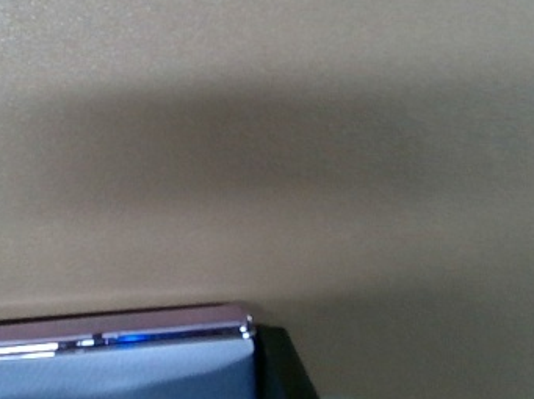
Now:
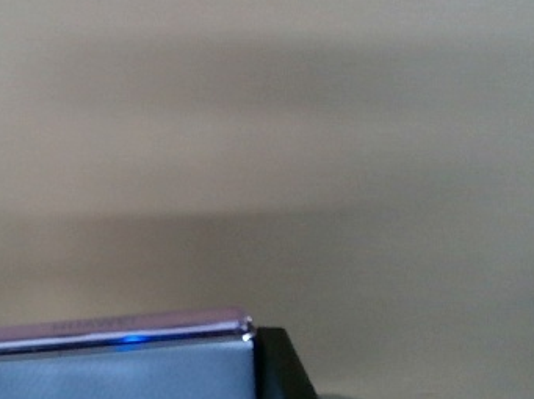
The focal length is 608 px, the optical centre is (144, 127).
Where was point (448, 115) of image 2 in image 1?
out of view
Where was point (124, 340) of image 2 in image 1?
moved
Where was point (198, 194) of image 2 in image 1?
out of view
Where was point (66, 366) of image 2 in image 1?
moved
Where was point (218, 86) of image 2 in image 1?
out of view
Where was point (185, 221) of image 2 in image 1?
out of view
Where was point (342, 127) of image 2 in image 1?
out of view
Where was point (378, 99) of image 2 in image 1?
out of view
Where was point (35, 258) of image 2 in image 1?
out of view
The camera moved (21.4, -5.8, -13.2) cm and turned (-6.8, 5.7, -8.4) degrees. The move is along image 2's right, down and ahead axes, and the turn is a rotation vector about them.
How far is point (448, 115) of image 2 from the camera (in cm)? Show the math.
Match in image 1: out of view, so can't triangulate
Estimated depth ≈ 27.7 cm
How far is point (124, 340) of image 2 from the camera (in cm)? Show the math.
Match in image 1: it moved, so can't triangulate
Estimated depth ≈ 13.8 cm
